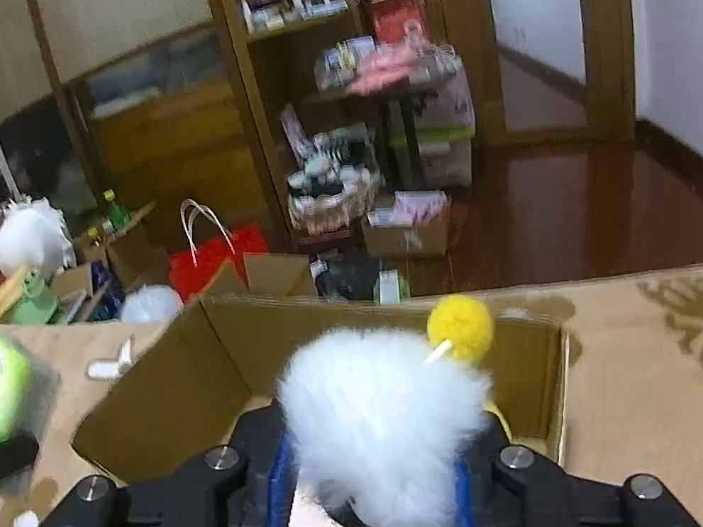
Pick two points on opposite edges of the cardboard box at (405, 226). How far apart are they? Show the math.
True span ≈ 24.2 cm
Endpoints: (362, 226), (448, 226)
Span in pixels = 448 − 362 = 86 px
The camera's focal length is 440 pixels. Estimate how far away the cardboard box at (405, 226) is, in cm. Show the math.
Distance from the camera = focal length × true span ÷ span in pixels = 440 × 24.2 ÷ 86 = 123.8 cm
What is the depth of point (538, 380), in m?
0.222
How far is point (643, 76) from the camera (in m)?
1.580
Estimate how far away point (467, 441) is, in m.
0.086
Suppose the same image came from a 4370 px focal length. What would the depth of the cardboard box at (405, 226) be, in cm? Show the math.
Distance from the camera = focal length × true span ÷ span in pixels = 4370 × 24.2 ÷ 86 = 1229.7 cm
